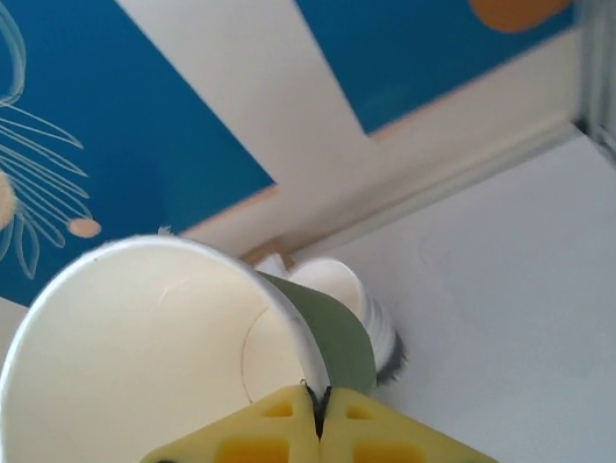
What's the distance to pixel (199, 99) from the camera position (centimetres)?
46.3 cm, roughly.
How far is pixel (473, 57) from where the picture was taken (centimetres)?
I'd say 49.7 cm.
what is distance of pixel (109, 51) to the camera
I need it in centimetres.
Close to 40.7 cm.
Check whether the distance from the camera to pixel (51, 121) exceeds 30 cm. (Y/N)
Y
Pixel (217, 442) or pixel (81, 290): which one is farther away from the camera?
pixel (81, 290)
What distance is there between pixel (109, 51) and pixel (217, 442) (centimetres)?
It comes to 42.0 cm.
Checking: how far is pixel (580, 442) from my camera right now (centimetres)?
That's 41.6 cm.
